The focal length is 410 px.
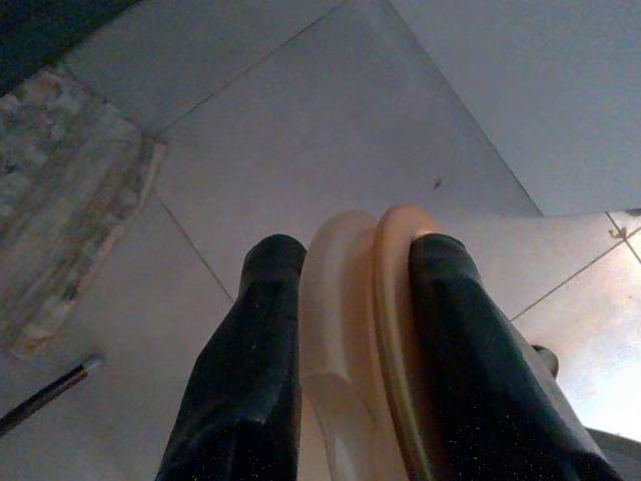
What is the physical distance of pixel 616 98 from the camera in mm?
387

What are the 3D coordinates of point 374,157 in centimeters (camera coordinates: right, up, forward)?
(8.1, 13.2, 66.2)

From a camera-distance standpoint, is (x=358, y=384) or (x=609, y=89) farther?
(x=609, y=89)

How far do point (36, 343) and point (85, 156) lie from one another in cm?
31.7

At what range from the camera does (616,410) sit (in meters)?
0.638

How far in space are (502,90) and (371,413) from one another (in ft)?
1.878

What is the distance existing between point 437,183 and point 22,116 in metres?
0.671

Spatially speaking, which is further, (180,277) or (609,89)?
(180,277)

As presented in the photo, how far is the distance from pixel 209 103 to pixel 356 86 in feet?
0.795

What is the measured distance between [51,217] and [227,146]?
1.010ft

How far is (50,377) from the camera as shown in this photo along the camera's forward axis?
2.234 ft

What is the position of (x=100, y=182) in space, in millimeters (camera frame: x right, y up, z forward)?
(-364, 92, 662)

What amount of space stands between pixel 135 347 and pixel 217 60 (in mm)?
496

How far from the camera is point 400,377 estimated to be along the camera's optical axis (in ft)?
0.204

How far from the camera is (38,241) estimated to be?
0.660 metres

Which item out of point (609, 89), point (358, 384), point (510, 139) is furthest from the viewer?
point (510, 139)

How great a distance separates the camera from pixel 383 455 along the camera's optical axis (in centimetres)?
6.1

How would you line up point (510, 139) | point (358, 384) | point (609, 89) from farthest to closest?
1. point (510, 139)
2. point (609, 89)
3. point (358, 384)

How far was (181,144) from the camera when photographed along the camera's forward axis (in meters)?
0.674

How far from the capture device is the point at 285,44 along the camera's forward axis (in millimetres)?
669

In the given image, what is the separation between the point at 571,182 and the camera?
1.742ft

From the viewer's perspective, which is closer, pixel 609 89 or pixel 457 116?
pixel 609 89

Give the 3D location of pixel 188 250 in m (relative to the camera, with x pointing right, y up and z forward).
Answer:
(-0.224, -0.017, 0.678)
